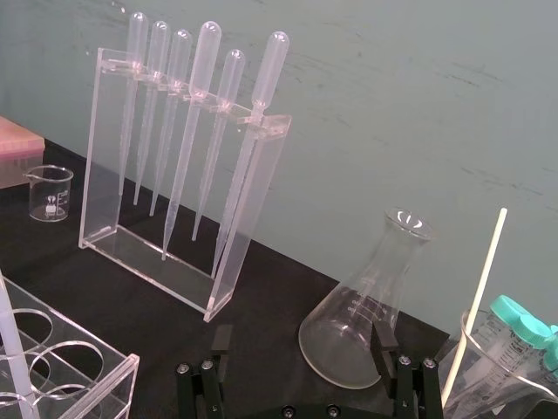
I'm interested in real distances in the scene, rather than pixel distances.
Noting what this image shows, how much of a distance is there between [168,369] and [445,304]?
1.872 feet

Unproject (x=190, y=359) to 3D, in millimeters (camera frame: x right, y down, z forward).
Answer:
(-74, 116, 274)

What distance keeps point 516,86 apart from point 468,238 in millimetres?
257

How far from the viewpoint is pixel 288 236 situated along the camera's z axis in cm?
73.6

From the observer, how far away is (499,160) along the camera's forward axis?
0.559 metres

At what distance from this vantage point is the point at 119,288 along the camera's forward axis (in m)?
0.315

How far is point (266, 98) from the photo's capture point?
24.8cm

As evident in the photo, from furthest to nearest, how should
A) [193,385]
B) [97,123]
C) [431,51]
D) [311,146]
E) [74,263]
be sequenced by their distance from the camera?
1. [311,146]
2. [431,51]
3. [74,263]
4. [97,123]
5. [193,385]

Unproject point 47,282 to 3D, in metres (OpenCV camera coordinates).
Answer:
(-0.204, 0.059, 0.296)

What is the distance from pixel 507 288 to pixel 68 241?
26.93 inches

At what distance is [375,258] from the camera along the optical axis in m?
0.275

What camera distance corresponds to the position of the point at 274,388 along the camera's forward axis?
27.4cm

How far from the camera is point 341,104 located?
0.617 meters

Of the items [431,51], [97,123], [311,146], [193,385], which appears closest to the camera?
[193,385]

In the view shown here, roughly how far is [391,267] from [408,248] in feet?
0.073

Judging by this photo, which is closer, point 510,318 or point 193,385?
point 193,385

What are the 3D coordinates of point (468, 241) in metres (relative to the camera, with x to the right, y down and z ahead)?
(0.335, 0.047, 0.614)

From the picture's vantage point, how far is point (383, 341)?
0.159 m

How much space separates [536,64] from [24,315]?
2.266 ft

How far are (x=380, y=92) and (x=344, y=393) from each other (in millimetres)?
485

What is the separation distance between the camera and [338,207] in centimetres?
67.8

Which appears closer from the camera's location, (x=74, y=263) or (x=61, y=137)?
(x=74, y=263)
